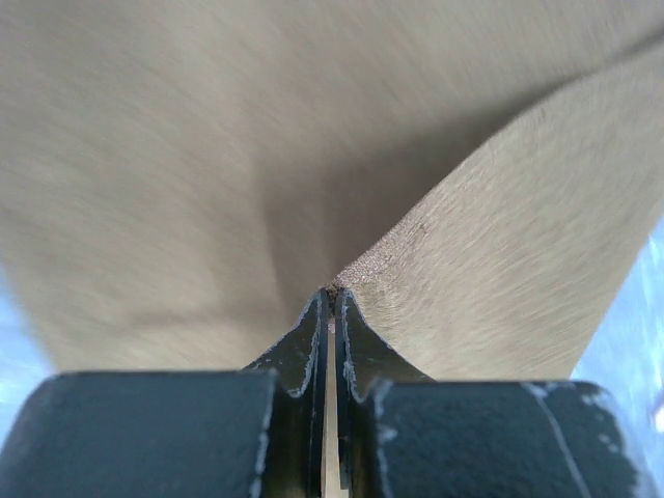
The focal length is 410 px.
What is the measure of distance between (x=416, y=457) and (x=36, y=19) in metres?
0.230

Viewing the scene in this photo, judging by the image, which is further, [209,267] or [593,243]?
[593,243]

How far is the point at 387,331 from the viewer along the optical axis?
0.219 meters

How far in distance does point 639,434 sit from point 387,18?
363 millimetres

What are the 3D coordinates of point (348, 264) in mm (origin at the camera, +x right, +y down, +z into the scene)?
(6, 8, 231)

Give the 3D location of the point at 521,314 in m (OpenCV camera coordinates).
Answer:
(0.106, 0.037, 0.235)

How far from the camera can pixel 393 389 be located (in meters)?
0.033

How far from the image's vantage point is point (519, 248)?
228mm

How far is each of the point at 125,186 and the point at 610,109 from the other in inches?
10.49

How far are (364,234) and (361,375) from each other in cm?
15.7

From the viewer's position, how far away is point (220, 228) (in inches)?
8.34

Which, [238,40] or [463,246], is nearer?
[238,40]

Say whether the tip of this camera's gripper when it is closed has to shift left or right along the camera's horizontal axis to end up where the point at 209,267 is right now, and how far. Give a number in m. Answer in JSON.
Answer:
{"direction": "left", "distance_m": 0.067}

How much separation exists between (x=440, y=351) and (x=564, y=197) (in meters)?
0.112

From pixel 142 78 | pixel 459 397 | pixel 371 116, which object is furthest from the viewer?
pixel 371 116

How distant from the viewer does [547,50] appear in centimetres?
22.5

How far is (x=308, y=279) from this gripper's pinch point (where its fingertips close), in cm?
8.1

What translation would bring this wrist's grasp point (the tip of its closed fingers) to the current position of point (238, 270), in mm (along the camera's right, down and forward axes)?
(-52, -8, 70)

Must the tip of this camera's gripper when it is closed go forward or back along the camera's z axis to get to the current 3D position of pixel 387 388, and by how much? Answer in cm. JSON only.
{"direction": "back", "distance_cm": 11.6}

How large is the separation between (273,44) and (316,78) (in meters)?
0.026

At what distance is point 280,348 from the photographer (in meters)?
0.092

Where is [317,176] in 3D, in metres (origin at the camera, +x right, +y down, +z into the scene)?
(-0.010, -0.039, 0.215)

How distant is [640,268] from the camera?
0.280m

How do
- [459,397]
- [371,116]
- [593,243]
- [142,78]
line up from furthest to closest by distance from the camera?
1. [593,243]
2. [371,116]
3. [142,78]
4. [459,397]

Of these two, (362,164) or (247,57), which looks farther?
(362,164)

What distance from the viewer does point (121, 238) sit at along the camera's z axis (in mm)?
203

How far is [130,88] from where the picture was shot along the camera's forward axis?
0.188 metres
